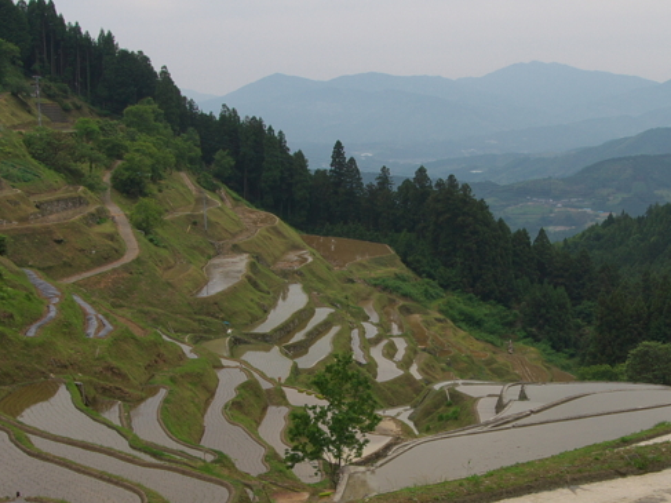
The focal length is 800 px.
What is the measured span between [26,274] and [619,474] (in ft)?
110

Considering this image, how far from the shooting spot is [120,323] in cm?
3883

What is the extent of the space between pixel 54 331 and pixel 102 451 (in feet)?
37.4

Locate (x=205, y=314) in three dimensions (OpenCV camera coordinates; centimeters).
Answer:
(-776, 404, 5010)

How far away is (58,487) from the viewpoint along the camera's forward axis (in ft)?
66.1

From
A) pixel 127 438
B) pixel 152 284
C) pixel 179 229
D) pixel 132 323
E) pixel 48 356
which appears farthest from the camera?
pixel 179 229

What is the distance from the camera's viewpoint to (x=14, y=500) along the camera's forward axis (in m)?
19.0

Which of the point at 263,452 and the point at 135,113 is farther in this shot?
the point at 135,113

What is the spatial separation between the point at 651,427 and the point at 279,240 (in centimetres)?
5606

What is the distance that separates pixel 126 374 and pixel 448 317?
4223 cm

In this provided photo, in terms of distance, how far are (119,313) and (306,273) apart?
26.5 metres

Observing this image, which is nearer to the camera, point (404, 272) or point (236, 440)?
point (236, 440)

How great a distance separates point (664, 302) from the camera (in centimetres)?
5910

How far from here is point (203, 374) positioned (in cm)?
3642

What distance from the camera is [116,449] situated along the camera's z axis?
23481 millimetres

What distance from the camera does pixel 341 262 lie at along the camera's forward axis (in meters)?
78.4

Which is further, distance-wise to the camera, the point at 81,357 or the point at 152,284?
the point at 152,284

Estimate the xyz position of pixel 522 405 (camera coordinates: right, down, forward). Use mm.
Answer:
(7022, 5787, 28784)

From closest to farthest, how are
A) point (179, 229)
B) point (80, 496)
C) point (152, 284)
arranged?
1. point (80, 496)
2. point (152, 284)
3. point (179, 229)

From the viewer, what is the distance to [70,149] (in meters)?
64.4

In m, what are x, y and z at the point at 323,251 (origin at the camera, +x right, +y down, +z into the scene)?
(-1.01, 0.21, 80.94)

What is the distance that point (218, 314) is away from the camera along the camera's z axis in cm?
5067

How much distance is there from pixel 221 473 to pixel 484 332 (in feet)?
166
